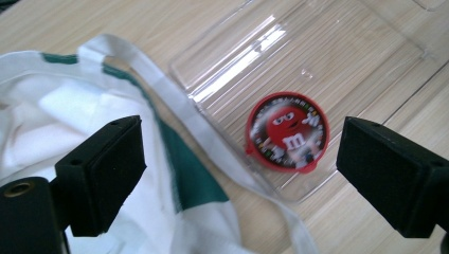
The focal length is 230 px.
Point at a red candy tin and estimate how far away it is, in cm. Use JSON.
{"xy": [286, 131], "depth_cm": 18.5}
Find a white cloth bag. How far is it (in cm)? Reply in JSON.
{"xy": [48, 111], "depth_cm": 23.5}
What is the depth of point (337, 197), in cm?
24.3
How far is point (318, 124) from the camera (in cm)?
18.5
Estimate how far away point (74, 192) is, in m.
0.064
